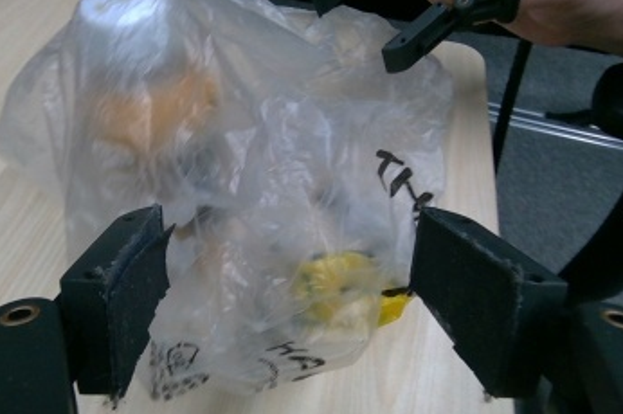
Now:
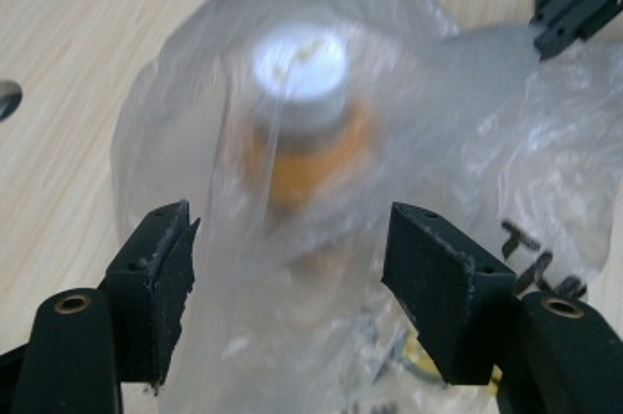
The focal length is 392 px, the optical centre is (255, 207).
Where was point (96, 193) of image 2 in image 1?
out of view
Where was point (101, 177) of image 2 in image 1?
out of view
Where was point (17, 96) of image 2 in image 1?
out of view
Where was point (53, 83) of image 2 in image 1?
out of view
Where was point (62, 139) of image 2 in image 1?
out of view
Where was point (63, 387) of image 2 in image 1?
on the gripper
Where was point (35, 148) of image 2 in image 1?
out of view
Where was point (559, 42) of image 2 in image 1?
moved
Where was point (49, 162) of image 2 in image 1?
out of view
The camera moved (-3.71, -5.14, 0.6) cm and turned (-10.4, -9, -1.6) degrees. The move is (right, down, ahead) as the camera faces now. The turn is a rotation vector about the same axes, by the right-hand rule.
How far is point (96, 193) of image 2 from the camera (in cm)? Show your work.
Match in image 1: out of view, so can't triangulate
Depth by eye ≈ 30.4 cm
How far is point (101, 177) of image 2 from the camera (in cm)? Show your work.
Match in image 1: out of view, so can't triangulate
Depth by eye ≈ 30.9 cm
